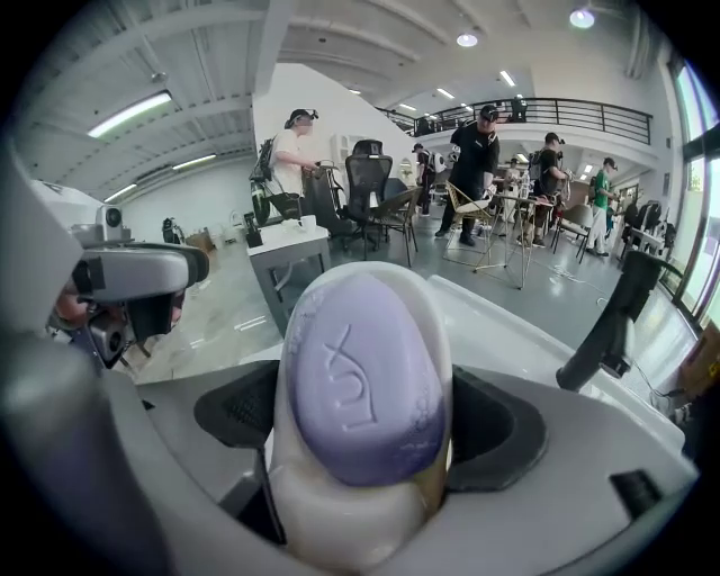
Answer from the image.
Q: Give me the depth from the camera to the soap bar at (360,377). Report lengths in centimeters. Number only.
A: 5.8
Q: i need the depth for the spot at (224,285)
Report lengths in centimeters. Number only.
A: 223.6
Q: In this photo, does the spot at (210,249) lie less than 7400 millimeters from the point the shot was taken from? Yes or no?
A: yes
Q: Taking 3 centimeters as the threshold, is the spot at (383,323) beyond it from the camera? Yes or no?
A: yes
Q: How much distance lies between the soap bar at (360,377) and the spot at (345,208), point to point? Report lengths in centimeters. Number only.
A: 189.7
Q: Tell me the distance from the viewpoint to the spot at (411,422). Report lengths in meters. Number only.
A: 0.049
